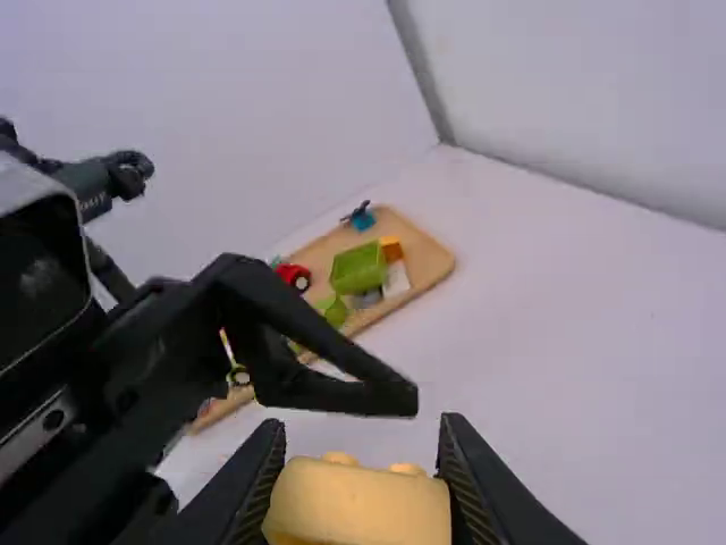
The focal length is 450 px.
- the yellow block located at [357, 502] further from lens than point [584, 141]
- no
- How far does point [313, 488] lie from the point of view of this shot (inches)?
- 3.2 inches
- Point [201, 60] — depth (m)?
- 0.679 meters
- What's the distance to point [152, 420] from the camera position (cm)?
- 14.8 centimeters
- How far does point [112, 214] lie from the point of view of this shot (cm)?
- 72.7 centimeters
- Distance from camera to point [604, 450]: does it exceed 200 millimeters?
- yes
